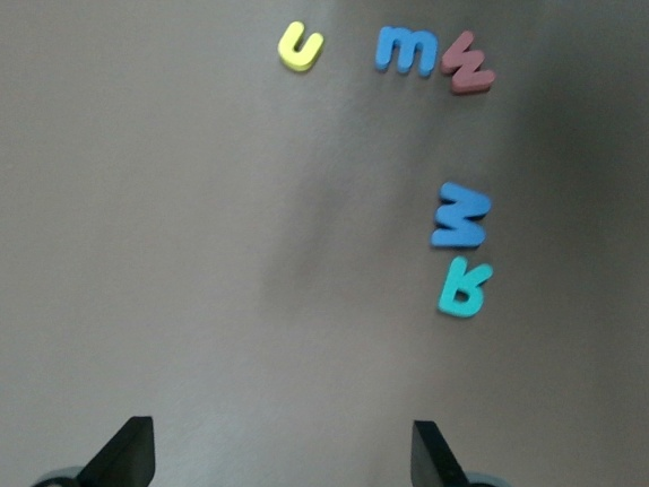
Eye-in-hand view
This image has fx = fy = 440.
Question: If you want to line up with the teal letter at x=459, y=281, is it a left or a right move?
A. right
B. left
Answer: A. right

Question: Point the gripper at the teal letter at x=459, y=281: going by the camera picture, up or down?
A. down
B. up
Answer: B. up

Question: Report the distance the teal letter at x=459, y=281 lies ahead of the fingertips along the gripper's heading.
A. 110 mm
B. 64 mm
C. 188 mm
D. 37 mm
Answer: A. 110 mm

